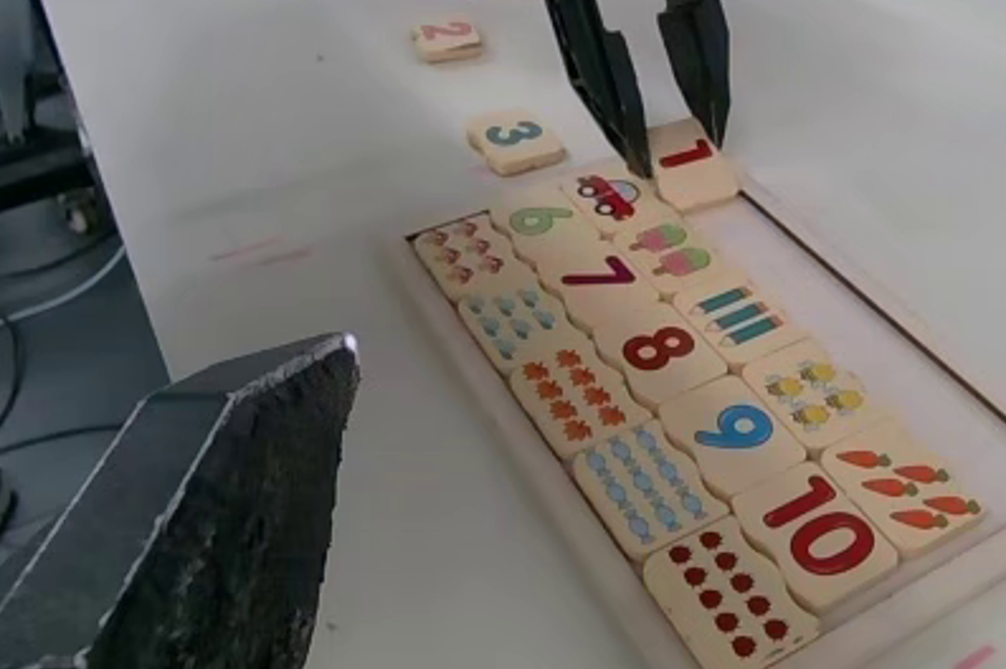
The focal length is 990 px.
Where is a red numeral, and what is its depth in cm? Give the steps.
Pixel: (644, 353)
Edges: (626, 361), (693, 338)
Span in pixels = sqrt((693 - 626)^2 + (361 - 338)^2) = 71 px
True span: about 2.1 cm
Distance from the camera = focal length * true span / span in pixels = 990 * 2.1 / 71 = 29.3 cm
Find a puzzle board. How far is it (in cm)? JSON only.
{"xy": [819, 632], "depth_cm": 21.6}
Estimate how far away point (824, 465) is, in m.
0.25
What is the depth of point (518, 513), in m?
0.24
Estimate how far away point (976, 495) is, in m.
0.24
